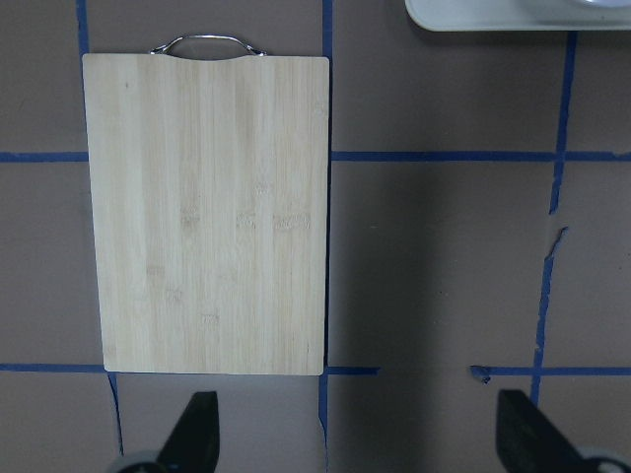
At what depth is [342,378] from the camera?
0.52 metres

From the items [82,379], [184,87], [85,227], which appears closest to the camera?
[184,87]

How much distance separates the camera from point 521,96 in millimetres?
453

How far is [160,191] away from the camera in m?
0.47

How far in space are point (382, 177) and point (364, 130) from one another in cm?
5.1

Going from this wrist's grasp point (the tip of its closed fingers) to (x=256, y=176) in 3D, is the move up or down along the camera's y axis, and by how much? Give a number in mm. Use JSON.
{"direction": "up", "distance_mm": 118}

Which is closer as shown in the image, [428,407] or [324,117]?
[324,117]

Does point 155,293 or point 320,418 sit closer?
point 155,293

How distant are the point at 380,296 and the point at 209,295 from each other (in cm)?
18.3

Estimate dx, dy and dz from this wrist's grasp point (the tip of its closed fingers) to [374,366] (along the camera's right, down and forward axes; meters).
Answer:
(0.049, 0.088, 0.351)

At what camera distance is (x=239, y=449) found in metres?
0.53

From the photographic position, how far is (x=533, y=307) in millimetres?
495

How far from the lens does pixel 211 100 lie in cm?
45.1

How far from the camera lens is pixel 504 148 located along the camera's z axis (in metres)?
0.46

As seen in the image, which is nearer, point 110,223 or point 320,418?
point 110,223

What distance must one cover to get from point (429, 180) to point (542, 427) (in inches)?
14.57

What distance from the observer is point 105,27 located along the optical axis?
0.44 meters

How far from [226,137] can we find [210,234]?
100 millimetres

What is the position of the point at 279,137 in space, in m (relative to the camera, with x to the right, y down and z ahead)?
(-0.040, -0.098, 0.456)

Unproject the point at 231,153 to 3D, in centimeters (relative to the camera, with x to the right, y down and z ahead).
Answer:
(-8.9, -8.3, 45.9)

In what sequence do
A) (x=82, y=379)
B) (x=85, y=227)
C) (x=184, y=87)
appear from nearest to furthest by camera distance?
(x=184, y=87), (x=85, y=227), (x=82, y=379)

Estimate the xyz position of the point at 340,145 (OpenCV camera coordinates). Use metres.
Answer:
(0.021, -0.092, 0.465)

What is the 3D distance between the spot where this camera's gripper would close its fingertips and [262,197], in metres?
0.33

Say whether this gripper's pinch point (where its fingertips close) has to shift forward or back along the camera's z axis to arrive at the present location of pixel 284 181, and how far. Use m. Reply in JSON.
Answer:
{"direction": "forward", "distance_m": 0.304}

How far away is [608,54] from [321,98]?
285mm

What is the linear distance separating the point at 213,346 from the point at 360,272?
7.07 inches

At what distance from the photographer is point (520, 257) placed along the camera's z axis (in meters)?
0.48
